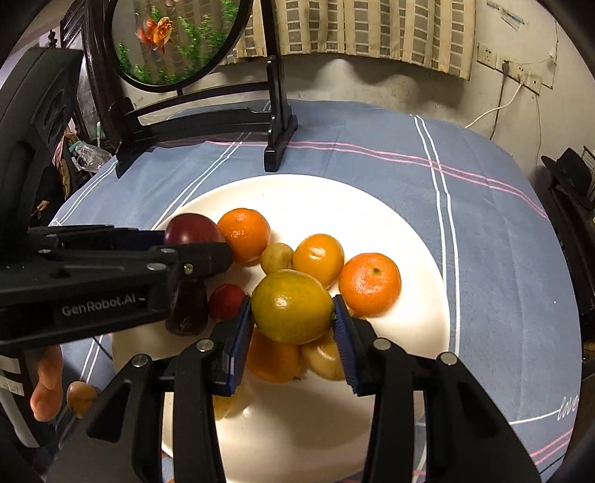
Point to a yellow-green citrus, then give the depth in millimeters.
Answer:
(292,309), 101 millimeters

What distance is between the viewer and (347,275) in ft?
0.496

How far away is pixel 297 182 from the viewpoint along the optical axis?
21.7 cm

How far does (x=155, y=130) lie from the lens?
1.164 feet

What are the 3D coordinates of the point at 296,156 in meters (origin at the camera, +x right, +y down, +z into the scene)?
(-0.001, -0.117, 0.302)

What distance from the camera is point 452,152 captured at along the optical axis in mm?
271

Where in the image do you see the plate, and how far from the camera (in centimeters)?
(335,189), 20.7 centimeters

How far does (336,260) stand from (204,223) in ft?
0.299

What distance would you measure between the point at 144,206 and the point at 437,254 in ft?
1.140

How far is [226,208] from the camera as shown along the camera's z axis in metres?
0.216

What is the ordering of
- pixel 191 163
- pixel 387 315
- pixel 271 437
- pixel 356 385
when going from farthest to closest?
1. pixel 191 163
2. pixel 387 315
3. pixel 271 437
4. pixel 356 385

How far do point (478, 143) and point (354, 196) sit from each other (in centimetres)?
33.3

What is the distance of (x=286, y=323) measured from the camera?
10.0 cm

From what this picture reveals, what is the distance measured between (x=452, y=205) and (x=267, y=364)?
23.5cm

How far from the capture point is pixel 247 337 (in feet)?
0.325

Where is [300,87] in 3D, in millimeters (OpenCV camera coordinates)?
(15, -645, 804)

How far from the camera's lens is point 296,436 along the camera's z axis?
0.106m

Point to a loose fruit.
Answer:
(80, 399)

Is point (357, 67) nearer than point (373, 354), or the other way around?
point (373, 354)

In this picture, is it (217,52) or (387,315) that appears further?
(217,52)
